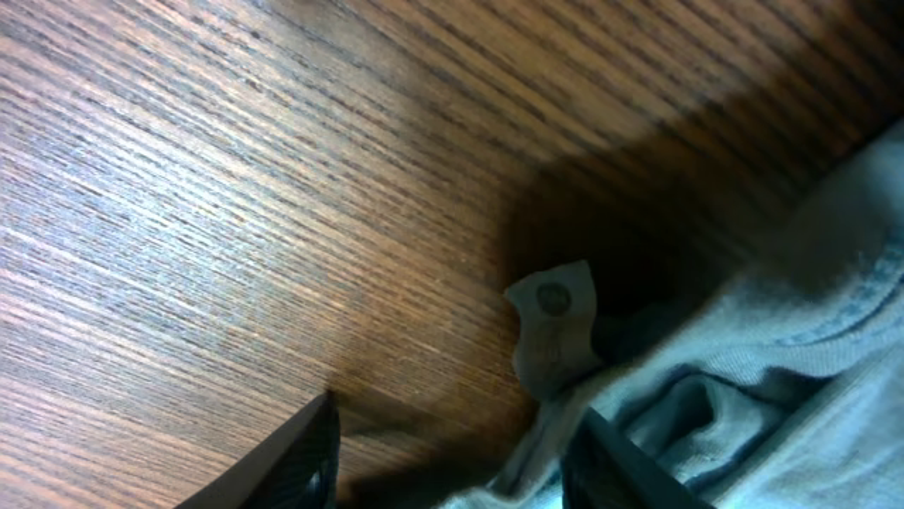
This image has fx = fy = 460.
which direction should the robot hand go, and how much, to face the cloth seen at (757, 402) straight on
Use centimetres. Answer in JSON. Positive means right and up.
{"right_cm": 5.8, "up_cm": 1.1}
